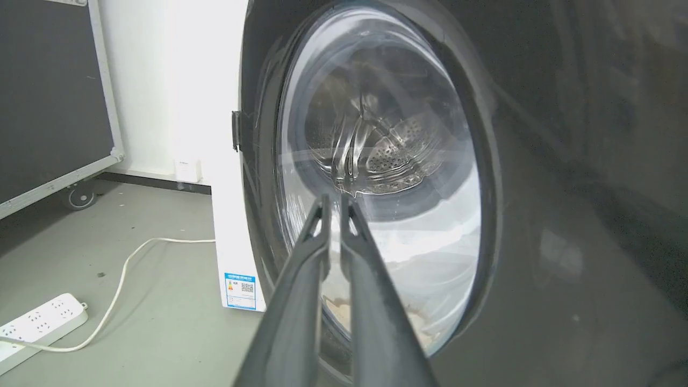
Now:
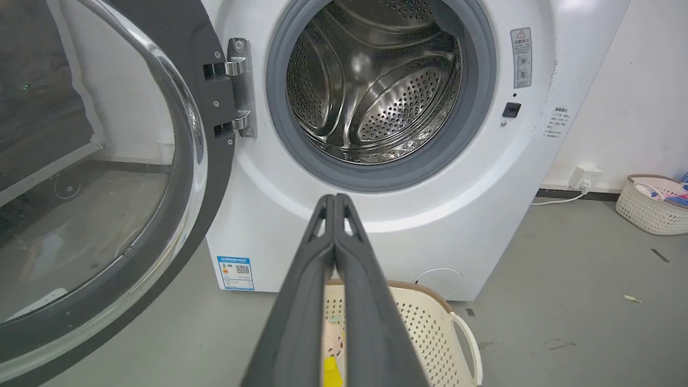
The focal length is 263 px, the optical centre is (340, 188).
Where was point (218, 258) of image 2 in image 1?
[225, 274]
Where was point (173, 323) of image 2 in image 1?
[174, 337]
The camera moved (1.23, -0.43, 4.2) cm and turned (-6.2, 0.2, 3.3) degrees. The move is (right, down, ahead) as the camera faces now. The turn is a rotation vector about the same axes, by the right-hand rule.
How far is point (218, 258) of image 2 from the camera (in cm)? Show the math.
In image 1: (225, 274)
Lens distortion: small
With the camera's turn undone = (225, 274) rotated by (6.2, -0.2, -3.3) degrees = (232, 250)
Disparity in x = 232 − 218 = 14 px
Pixels from centre = 232 − 340 = -108 px
Depth = (focal length × move right − pixels from centre × move ahead) ÷ disparity = (263 × 1.23 − (-108) × 4.2) ÷ 14 = (323.49 − (-453.6)) ÷ 14 = 777.09 ÷ 14 = 55.5 cm
